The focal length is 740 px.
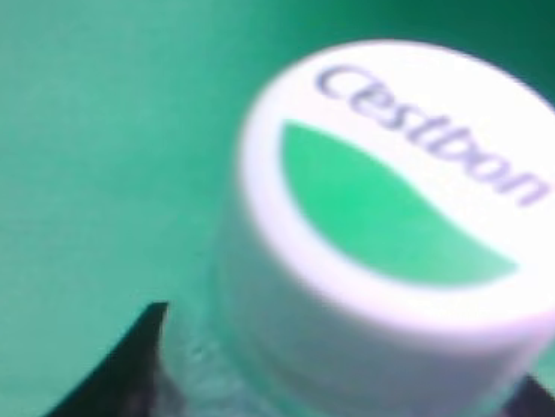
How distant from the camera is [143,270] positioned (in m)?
0.260

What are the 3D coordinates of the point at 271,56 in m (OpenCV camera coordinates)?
(-0.003, -0.067, 0.325)

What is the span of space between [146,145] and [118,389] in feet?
0.685

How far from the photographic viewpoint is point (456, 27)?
1.139 feet

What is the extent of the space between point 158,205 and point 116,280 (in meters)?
0.034

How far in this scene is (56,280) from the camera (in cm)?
25.5

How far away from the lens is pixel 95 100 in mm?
301

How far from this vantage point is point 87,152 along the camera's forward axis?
0.286m

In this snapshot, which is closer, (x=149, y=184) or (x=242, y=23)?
(x=149, y=184)

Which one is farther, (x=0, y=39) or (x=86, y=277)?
(x=0, y=39)

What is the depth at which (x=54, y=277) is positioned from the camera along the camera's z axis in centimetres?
25.5

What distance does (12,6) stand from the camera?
1.071 ft

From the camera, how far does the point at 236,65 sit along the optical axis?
32.0cm

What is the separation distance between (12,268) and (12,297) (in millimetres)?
11

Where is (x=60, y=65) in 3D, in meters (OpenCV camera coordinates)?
(-0.090, -0.060, 0.310)

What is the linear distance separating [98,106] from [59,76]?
0.076 feet

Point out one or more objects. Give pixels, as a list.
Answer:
- clear water bottle [396, 283]
